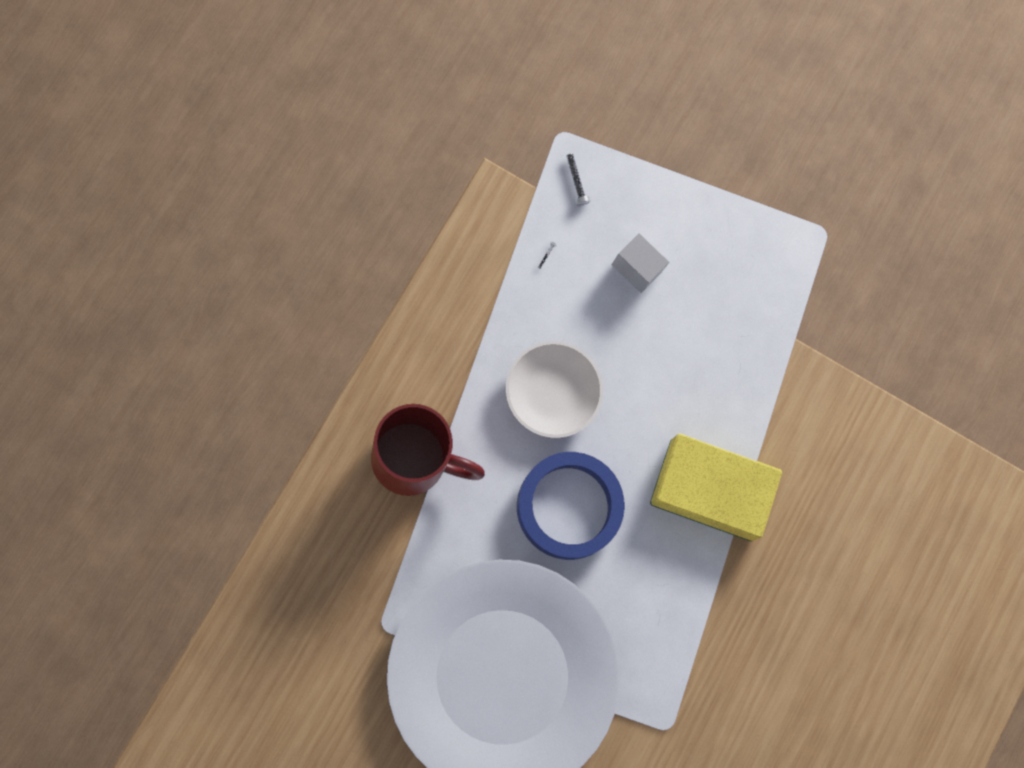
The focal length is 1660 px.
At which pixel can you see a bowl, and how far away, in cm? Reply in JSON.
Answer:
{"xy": [554, 389], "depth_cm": 162.1}

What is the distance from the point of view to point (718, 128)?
265.8 cm

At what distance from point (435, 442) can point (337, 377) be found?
0.936m

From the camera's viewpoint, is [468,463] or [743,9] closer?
[468,463]

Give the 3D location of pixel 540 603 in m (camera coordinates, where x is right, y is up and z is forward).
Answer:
(0.027, -0.208, 1.573)

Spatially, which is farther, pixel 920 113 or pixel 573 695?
pixel 920 113

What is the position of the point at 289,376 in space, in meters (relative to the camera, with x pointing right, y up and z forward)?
(-0.335, 0.011, 2.504)

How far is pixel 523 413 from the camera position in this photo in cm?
160.5

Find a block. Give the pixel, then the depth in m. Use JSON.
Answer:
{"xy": [640, 262], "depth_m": 1.616}

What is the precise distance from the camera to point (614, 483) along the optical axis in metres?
1.589

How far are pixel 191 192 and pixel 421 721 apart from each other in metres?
1.243

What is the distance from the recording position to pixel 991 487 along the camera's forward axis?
65.22 inches

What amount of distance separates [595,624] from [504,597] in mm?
89

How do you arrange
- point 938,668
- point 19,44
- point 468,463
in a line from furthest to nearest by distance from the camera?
point 19,44 > point 938,668 > point 468,463

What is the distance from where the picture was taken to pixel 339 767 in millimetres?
1535

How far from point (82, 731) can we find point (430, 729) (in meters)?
1.009

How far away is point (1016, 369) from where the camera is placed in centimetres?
263.3

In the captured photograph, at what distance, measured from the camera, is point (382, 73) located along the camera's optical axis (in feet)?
8.576

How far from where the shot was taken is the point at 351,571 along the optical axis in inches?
61.87
